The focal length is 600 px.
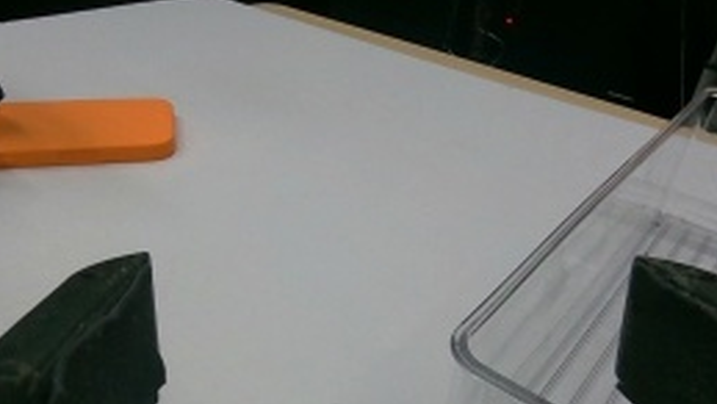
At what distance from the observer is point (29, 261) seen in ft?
0.86

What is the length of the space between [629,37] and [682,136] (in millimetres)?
1797

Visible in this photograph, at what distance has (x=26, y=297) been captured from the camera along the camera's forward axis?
240 mm

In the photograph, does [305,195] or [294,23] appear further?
[294,23]

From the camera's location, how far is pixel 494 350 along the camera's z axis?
154 mm

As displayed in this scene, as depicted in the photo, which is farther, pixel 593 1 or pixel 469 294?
pixel 593 1

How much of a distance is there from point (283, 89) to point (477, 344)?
1.185 feet

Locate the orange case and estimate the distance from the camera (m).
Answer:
(42, 131), 0.348 m

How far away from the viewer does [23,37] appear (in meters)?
0.53

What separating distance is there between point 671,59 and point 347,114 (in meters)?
1.71

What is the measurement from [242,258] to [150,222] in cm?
5.6

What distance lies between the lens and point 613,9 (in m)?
1.88

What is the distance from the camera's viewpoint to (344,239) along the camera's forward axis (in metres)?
0.30

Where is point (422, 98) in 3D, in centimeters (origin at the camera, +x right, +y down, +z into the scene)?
(4.9, -8.0, 47.7)

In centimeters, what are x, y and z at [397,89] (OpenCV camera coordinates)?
(3.0, -8.8, 48.9)

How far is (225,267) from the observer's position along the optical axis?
0.886ft

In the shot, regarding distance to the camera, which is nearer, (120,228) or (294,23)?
(120,228)

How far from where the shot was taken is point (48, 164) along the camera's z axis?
0.34 metres
